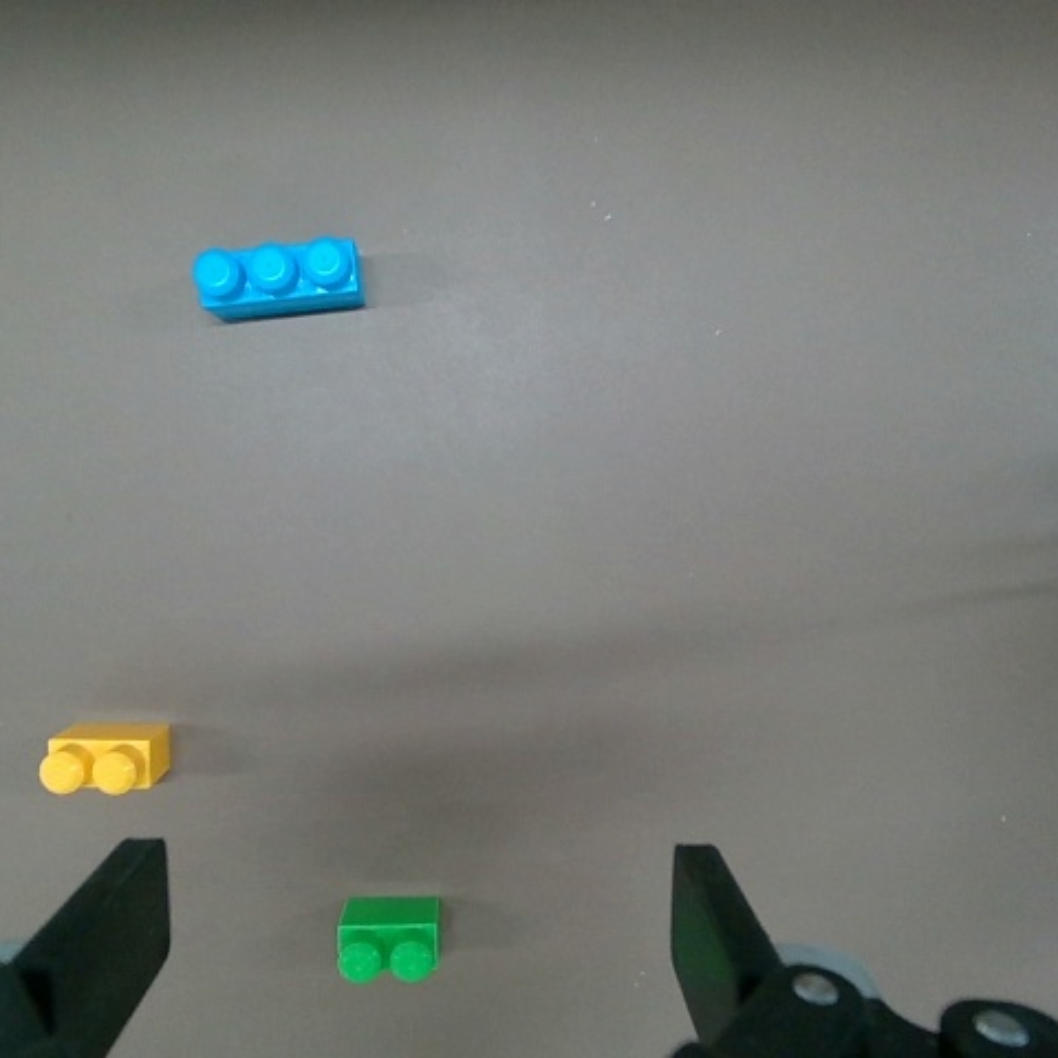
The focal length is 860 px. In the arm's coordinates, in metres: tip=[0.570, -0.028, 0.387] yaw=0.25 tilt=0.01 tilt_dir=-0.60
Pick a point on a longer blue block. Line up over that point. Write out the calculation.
Longer blue block: at (278, 276)
Where the gripper would land: (458, 575)
Error right in the image: about -0.099 m
Error up in the image: about 0.183 m
Image right, in the arm's axes = (cos(yaw), sin(yaw)) = (cos(0.25), sin(0.25)) = (0.969, 0.247)
Image up, in the arm's axes = (-sin(yaw), cos(yaw)) = (-0.247, 0.969)
Move = error right * image right + error up * image up = -0.099 * (0.969, 0.247) + 0.183 * (-0.247, 0.969) = (-0.141, 0.153) m
New position = tip + move = (0.570, -0.028) + (-0.141, 0.153) = (0.429, 0.125) m
Length of the move = sqrt((-0.141)^2 + 0.153^2) = 0.208 m
Lined up before moving (within 0.02 m)? 0.208 >= 0.02, so no
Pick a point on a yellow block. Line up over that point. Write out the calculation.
Yellow block: at (115, 759)
Where the gripper would land: (458, 575)
Error right in the image: about -0.207 m
Error up in the image: about -0.099 m
Image right, in the arm's axes = (cos(yaw), sin(yaw)) = (cos(0.25), sin(0.25)) = (0.969, 0.247)
Image up, in the arm's axes = (-sin(yaw), cos(yaw)) = (-0.247, 0.969)
Move = error right * image right + error up * image up = -0.207 * (0.969, 0.247) + (-0.099) * (-0.247, 0.969) = (-0.176, -0.147) m
New position = tip + move = (0.570, -0.028) + (-0.176, -0.147) = (0.394, -0.175) m
Length of the move = sqrt((-0.176)^2 + (-0.147)^2) = 0.229 m
Lined up before moving (within 0.02 m)? 0.229 >= 0.02, so no
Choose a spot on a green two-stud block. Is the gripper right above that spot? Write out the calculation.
Green two-stud block: at (386, 931)
Where the gripper would land: (458, 575)
Error right in the image: about -0.050 m
Error up in the image: about -0.219 m
Image right, in the arm's axes = (cos(yaw), sin(yaw)) = (cos(0.25), sin(0.25)) = (0.969, 0.247)
Image up, in the arm's axes = (-sin(yaw), cos(yaw)) = (-0.247, 0.969)
Move = error right * image right + error up * image up = -0.050 * (0.969, 0.247) + (-0.219) * (-0.247, 0.969) = (0.006, -0.225) m
New position = tip + move = (0.570, -0.028) + (0.006, -0.225) = (0.576, -0.253) m
Length of the move = sqrt(0.006^2 + (-0.225)^2) = 0.225 m
Lined up (within 0.02 m)? 0.225 >= 0.02, so no
